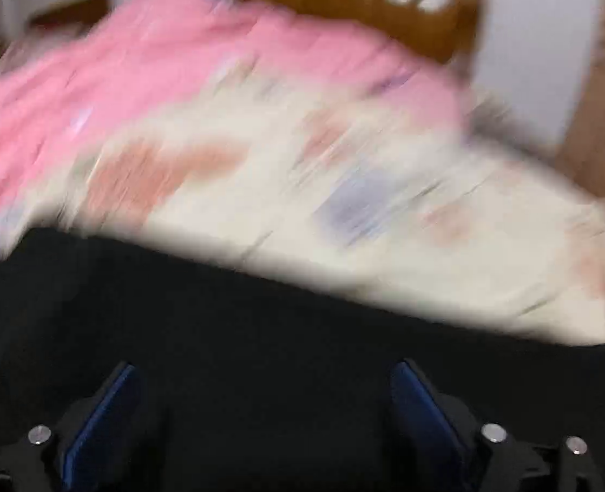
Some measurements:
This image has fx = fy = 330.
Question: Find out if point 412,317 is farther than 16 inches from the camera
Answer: no

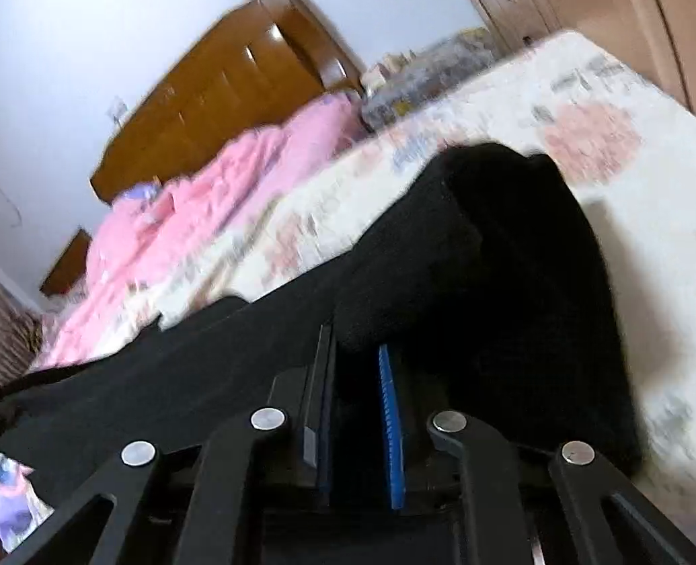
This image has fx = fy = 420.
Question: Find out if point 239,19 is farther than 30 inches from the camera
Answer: yes

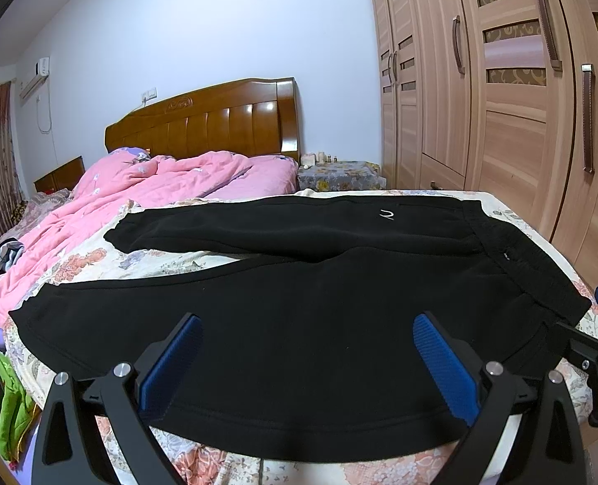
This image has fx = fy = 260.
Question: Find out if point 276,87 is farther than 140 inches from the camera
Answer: no

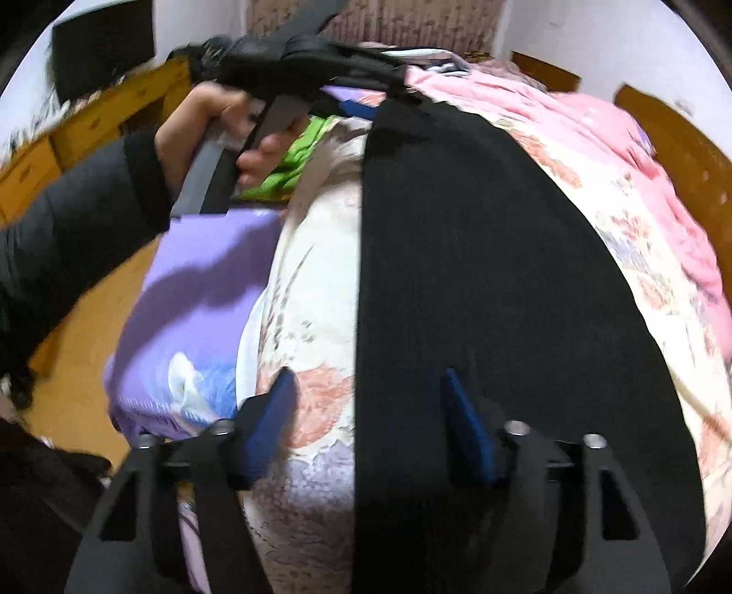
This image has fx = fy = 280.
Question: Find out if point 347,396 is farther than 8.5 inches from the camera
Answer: no

